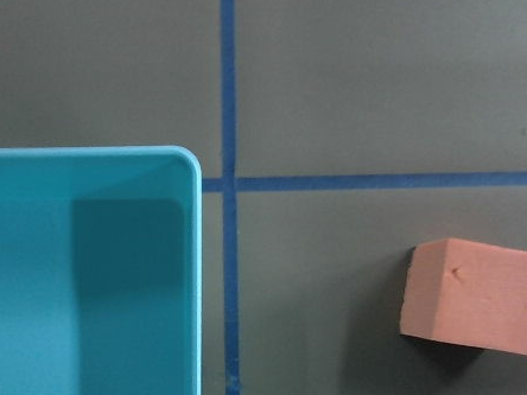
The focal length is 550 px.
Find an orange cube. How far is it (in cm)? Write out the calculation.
Position in the image: (475, 294)
Edges: (467, 344), (484, 245)
Size in the image = √((484 - 467)² + (344 - 245)²) = 100 px
Actual size ≈ 5.9 cm
Distance from the camera = focal length × actual size / size in the image = 550 × 5.9 / 100 = 32.5 cm
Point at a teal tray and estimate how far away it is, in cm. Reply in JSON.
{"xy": [13, 288], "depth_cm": 37.9}
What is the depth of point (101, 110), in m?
0.38
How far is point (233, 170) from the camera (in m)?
0.38
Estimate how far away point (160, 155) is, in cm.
28.4
